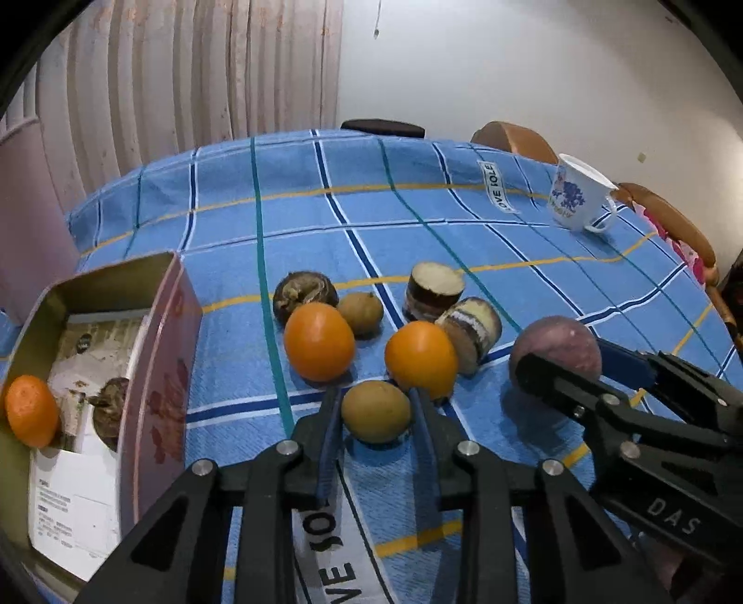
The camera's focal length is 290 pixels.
[request] Which of the dark stool at column 372, row 127 or the small brown-green oval fruit at column 375, row 410 has the larger y coordinate if y increases downward in the image?
[reply] The small brown-green oval fruit.
[request] Making a collage where they overlap and the real depth order is kept, which of the dark stool at column 372, row 127 or the small brown-green oval fruit at column 375, row 410 goes in front?
[reply] The small brown-green oval fruit.
